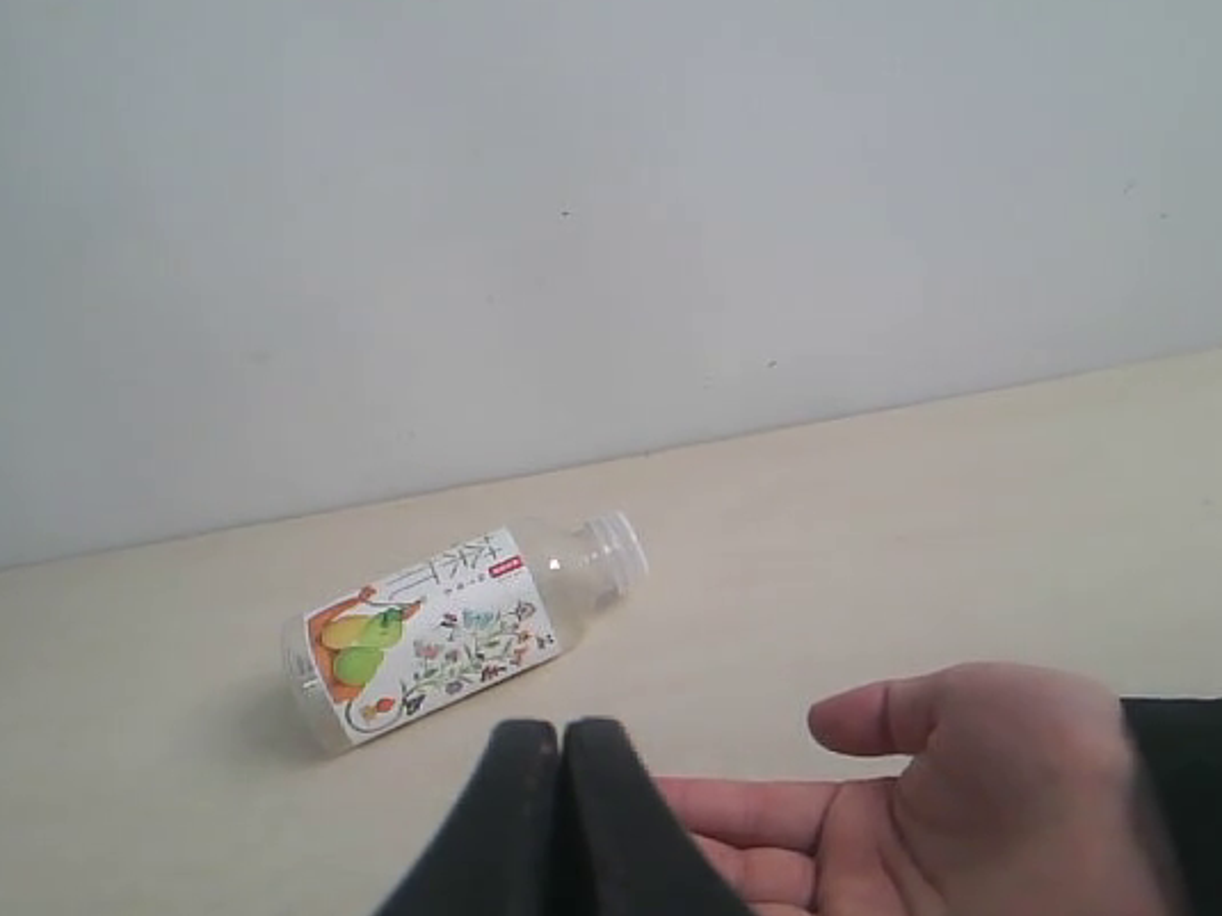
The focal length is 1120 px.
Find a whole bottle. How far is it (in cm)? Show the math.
Location: (441, 633)
Edges: (296, 694), (640, 546)
Apparent size = sqrt((640 - 296)^2 + (694 - 546)^2) = 374 px
Physical size ≈ 16.7 cm
Depth = focal length * physical size / apparent size = 1120 * 16.7 / 374 = 50.0 cm
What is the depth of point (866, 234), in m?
0.54
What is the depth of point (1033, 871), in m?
0.21
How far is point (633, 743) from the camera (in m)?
0.44
